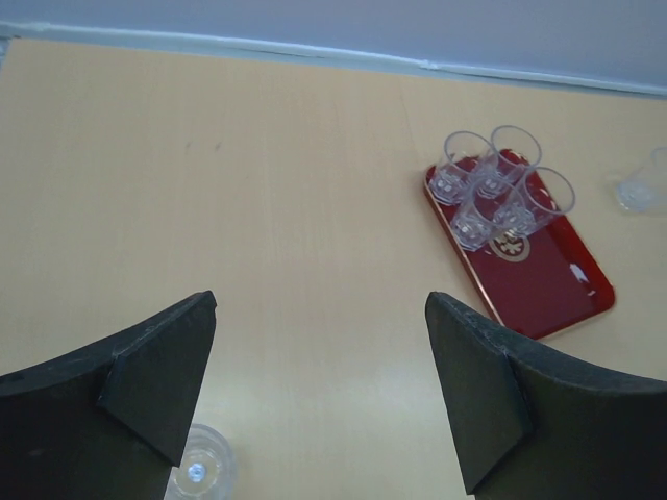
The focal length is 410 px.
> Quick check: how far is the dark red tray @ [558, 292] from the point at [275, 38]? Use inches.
19.8
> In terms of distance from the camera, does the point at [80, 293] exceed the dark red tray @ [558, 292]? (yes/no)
No
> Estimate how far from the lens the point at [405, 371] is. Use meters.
0.400
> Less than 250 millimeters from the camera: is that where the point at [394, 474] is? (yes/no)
No
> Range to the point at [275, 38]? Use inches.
22.7
